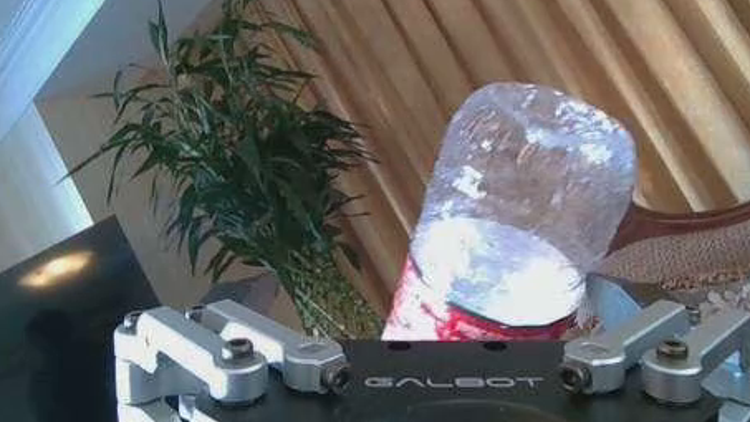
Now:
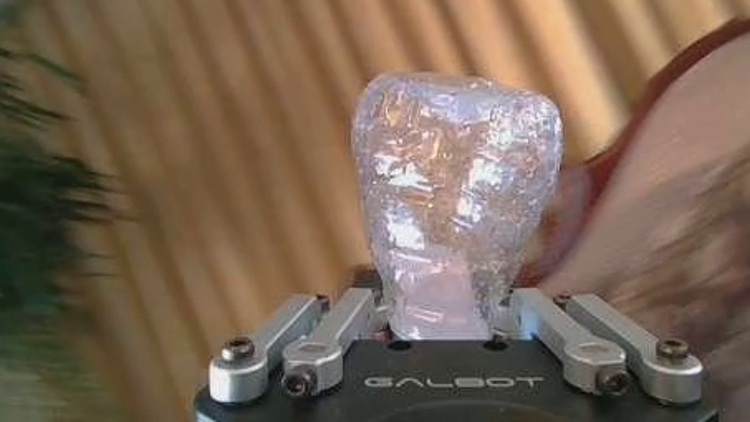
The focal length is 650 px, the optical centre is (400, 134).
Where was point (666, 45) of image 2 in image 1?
out of view
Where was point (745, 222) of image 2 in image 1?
out of view
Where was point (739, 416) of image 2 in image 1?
out of view
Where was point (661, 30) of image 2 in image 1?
out of view
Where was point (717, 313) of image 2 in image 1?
out of view
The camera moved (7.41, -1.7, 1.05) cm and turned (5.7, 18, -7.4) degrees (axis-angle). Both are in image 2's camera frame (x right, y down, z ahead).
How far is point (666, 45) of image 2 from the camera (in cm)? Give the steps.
In image 1: out of view, so can't triangulate
Estimated depth ≈ 173.2 cm
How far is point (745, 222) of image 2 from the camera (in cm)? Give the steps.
In image 1: out of view, so can't triangulate
Estimated depth ≈ 109.6 cm
